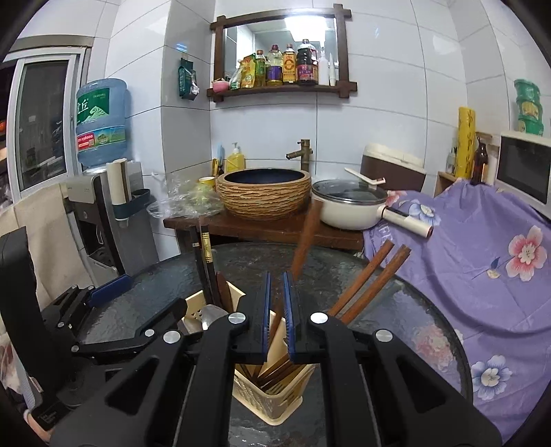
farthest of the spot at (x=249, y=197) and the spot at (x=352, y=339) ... spot at (x=249, y=197)
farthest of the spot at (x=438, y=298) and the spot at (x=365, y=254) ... spot at (x=365, y=254)
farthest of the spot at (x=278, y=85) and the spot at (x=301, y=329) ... spot at (x=278, y=85)
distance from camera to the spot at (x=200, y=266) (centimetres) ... 21.8
